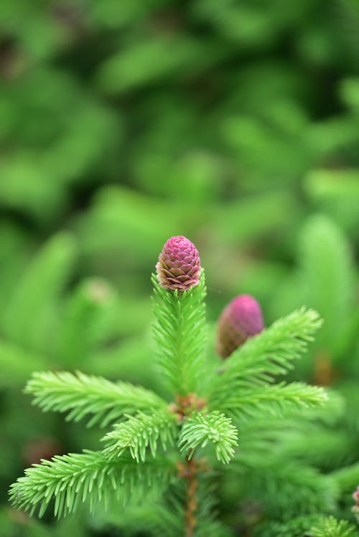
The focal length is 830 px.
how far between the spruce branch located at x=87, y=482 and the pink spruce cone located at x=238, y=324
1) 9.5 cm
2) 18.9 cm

1

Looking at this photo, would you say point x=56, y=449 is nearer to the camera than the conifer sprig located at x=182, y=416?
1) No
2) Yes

1

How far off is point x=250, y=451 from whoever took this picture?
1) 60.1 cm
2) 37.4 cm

2

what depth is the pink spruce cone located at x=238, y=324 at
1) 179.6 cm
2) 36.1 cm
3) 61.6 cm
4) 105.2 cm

2

